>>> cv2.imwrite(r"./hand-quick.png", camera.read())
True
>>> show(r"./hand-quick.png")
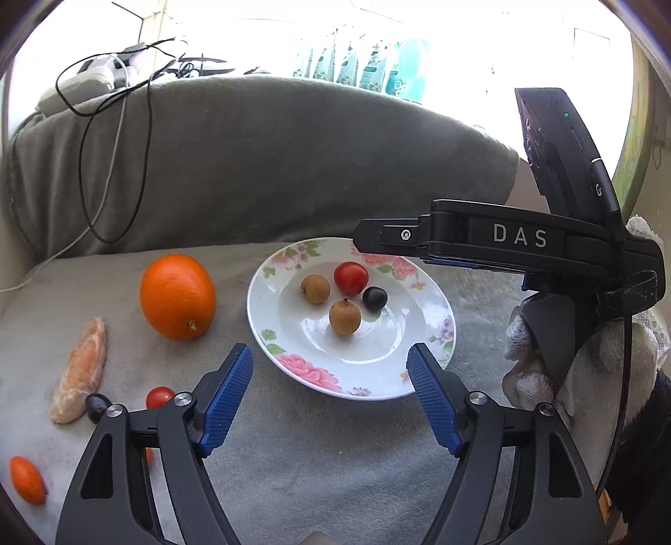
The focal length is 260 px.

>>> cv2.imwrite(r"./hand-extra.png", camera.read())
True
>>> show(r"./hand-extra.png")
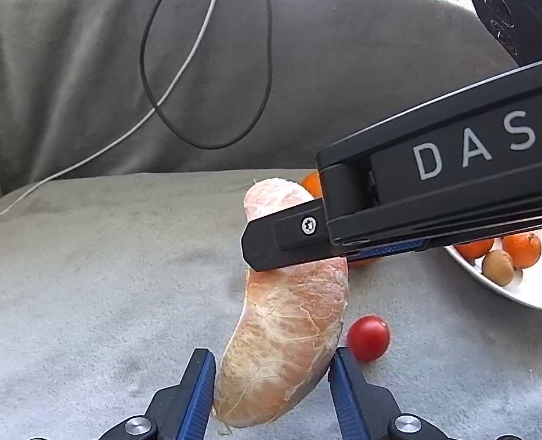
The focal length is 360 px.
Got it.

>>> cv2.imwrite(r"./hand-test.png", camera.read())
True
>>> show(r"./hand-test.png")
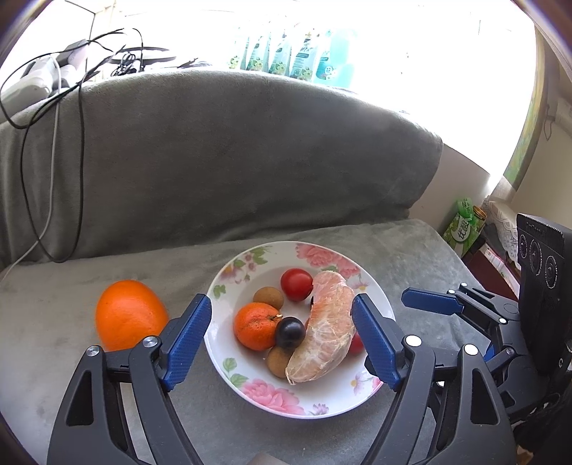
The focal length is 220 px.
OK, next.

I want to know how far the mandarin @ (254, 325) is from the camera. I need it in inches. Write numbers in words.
six inches
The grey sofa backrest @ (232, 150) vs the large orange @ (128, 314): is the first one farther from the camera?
yes
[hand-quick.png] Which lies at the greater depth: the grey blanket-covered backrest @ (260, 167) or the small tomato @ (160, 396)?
the grey blanket-covered backrest
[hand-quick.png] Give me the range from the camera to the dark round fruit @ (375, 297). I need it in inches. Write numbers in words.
nine inches
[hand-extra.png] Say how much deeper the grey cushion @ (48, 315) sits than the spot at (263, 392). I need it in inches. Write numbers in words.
three inches
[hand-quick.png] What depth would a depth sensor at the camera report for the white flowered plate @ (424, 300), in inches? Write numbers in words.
nine inches
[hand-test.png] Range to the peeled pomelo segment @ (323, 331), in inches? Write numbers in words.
six inches
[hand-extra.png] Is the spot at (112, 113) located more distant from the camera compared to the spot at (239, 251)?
yes
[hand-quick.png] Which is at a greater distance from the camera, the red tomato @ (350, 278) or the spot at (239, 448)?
the red tomato @ (350, 278)
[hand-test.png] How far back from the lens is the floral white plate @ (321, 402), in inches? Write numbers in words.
five inches
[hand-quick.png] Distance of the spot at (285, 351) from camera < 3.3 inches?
no
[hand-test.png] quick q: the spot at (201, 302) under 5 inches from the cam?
yes
